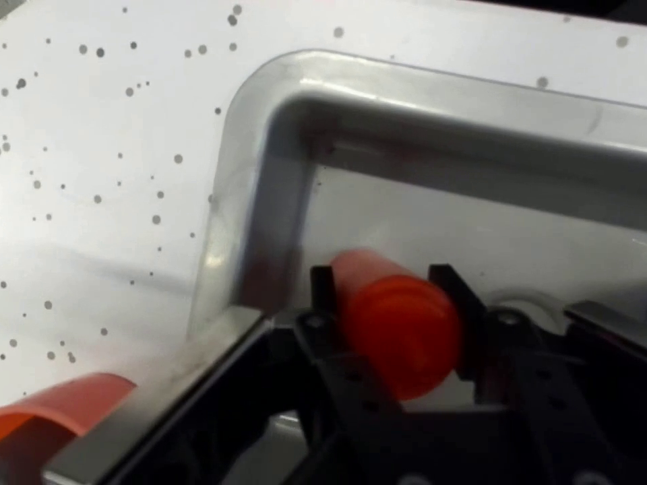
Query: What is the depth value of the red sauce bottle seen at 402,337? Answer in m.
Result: Somewhere near 0.133m.
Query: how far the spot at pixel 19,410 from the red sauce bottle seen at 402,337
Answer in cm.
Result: roughly 11.4cm
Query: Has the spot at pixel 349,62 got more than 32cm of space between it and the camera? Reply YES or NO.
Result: NO
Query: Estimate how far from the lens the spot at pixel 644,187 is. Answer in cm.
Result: Estimated at 18.9cm.
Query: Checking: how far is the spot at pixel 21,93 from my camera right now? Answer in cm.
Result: Roughly 17.4cm.
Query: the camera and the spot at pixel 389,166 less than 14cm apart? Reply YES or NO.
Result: NO
